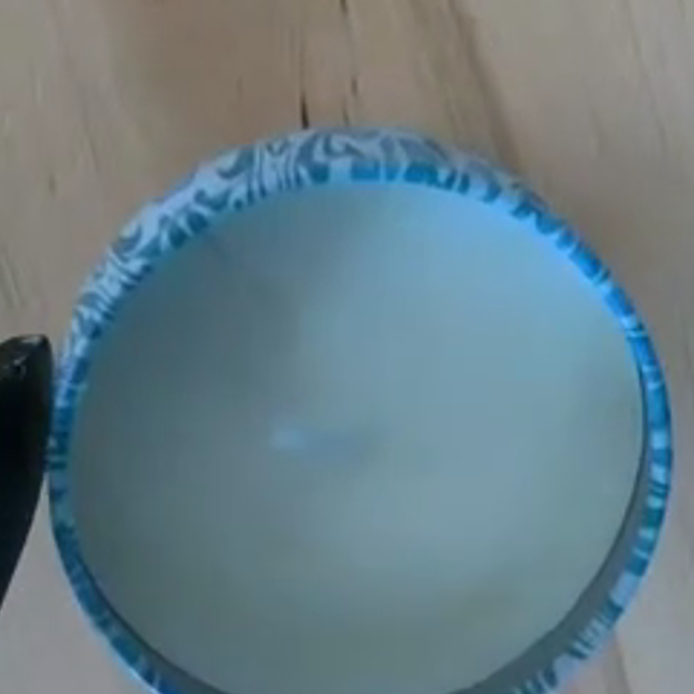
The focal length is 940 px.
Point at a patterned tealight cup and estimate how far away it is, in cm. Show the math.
Pixel: (364, 447)
Edge pixels: (50, 437), (669, 437)
Size in the image = 669 - 50 = 619 px
Physical size ≈ 6.1 cm
Distance from the camera = focal length * physical size / size in the image = 940 * 6.1 / 619 = 9.3 cm
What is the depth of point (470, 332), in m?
0.095
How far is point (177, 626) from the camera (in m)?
0.095
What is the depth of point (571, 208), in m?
0.123
